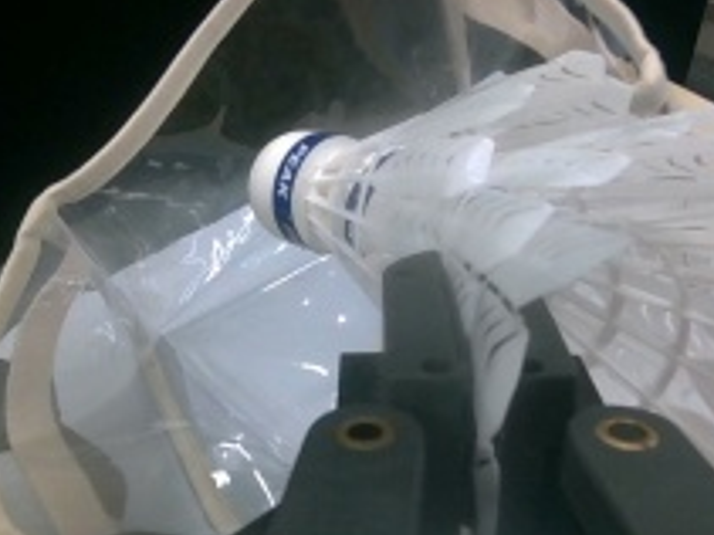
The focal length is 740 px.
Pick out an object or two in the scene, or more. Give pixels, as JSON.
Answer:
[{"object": "shuttlecock", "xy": [549, 225]}]

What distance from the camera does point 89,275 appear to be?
0.307m

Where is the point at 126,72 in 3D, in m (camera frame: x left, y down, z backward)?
(0.355, -0.301, -1.149)

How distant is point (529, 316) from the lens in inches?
3.62

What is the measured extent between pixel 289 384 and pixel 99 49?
875 mm

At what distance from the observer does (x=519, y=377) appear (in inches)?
3.09

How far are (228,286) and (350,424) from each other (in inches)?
15.65

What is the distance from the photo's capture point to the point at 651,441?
0.224 ft

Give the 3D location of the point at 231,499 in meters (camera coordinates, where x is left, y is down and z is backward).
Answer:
(0.060, 0.111, -0.354)

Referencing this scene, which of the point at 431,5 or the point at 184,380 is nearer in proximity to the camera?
the point at 431,5

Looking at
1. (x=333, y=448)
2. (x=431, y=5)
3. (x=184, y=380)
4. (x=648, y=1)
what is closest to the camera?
(x=333, y=448)

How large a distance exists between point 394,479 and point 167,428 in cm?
34.8

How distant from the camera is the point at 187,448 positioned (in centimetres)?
37.6

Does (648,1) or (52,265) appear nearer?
(52,265)

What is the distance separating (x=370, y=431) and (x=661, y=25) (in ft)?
4.624

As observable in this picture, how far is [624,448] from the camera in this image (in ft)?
0.219

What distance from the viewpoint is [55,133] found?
1.159 m

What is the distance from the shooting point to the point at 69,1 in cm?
104.4
